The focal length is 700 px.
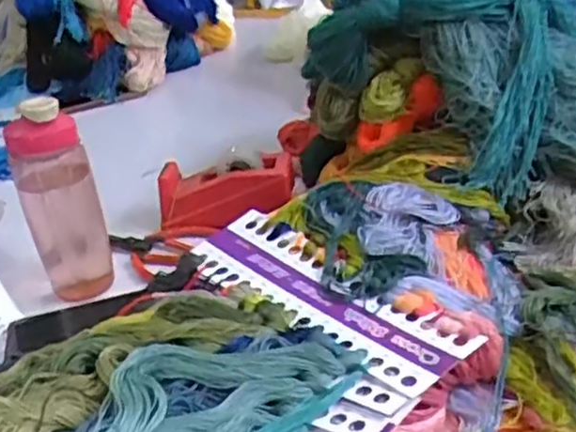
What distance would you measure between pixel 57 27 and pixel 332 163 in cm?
68.4

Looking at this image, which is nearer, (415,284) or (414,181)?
(415,284)

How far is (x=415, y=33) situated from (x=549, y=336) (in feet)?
1.12

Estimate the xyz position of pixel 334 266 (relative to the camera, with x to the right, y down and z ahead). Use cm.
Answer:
(3.8, 4.0, 56.5)

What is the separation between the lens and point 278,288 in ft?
1.80

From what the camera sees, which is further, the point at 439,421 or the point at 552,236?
the point at 552,236

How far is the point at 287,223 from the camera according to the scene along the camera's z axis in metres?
0.62

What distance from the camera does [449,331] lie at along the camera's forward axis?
1.627 feet

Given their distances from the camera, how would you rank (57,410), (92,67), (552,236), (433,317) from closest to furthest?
(57,410) < (433,317) < (552,236) < (92,67)

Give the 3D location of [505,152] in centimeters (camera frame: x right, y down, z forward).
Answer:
(20.4, -6.0, 66.9)

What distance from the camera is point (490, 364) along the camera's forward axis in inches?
19.78

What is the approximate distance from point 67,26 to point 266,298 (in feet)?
2.84

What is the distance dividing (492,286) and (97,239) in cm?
37.8

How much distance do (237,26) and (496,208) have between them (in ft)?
3.46

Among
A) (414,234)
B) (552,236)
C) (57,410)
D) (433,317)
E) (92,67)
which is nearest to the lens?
(57,410)

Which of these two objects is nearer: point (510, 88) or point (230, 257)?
point (230, 257)

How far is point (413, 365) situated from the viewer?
1.527 ft

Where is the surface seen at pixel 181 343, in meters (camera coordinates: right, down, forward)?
(-0.073, 0.088, 0.484)

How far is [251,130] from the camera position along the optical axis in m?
1.14

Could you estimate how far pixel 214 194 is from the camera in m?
0.76

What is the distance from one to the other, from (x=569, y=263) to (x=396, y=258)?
17.7 centimetres

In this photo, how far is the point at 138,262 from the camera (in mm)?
734

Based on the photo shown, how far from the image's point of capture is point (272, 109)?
1.12m
